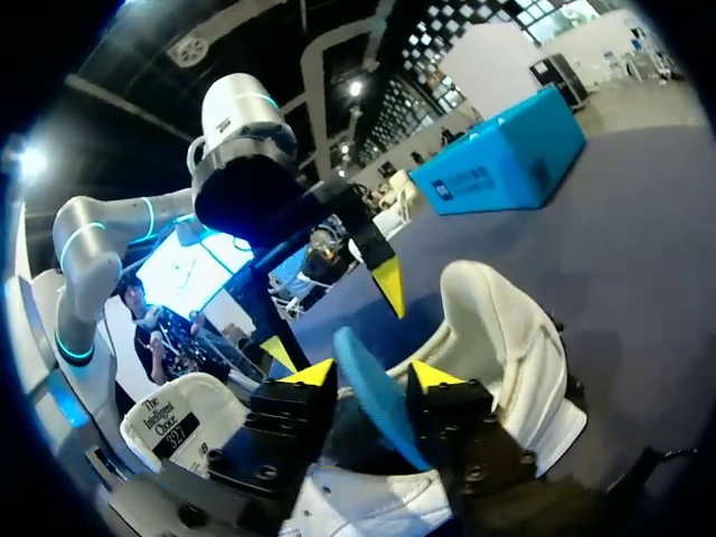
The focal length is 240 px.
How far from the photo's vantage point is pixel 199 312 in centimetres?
145.0

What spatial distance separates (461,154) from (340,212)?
0.314 metres

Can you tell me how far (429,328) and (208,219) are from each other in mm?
257

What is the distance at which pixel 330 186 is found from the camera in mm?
162

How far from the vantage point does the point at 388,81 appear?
5.551m

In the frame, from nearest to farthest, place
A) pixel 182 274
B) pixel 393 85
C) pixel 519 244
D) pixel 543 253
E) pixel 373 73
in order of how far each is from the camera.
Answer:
pixel 543 253 → pixel 519 244 → pixel 182 274 → pixel 373 73 → pixel 393 85

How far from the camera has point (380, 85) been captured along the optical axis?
573.6 centimetres

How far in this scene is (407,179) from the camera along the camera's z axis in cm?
270.2

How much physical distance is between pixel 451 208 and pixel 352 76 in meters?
7.182

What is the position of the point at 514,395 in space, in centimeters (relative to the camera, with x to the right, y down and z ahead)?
(5.4, 4.7, 7.1)

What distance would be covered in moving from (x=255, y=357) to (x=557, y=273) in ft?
12.674

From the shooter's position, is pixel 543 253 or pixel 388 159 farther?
pixel 388 159

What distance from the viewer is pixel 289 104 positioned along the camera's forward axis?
476.9 centimetres

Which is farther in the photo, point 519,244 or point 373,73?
point 373,73

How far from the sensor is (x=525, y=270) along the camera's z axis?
0.747ft

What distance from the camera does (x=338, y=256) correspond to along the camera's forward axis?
2926 mm

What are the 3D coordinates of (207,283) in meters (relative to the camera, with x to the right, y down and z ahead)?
(-1.282, 0.066, 1.490)
